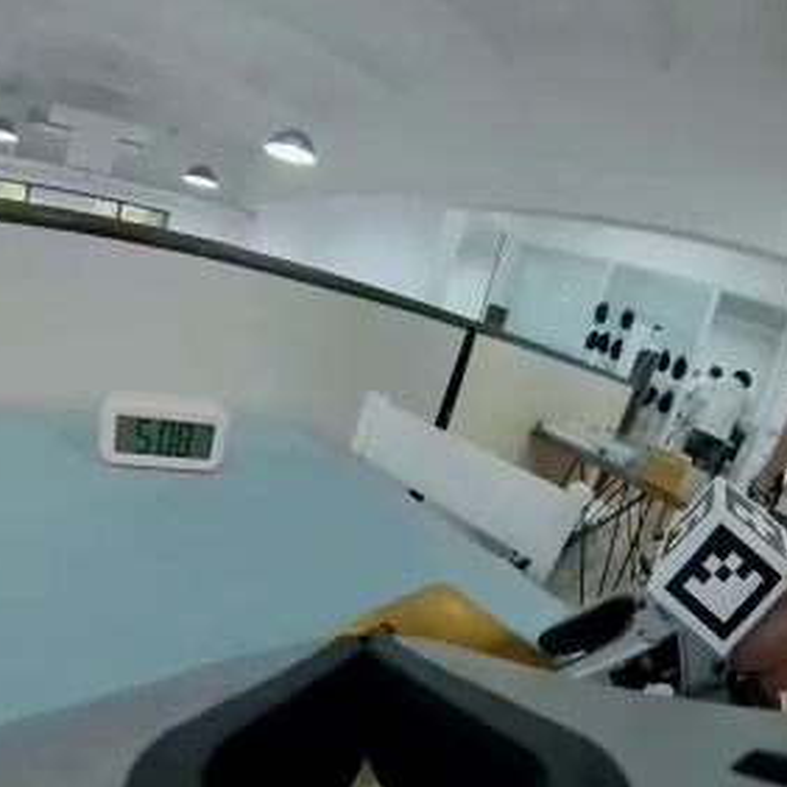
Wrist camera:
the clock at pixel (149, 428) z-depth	42.6 cm
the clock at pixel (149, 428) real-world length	14.0 cm
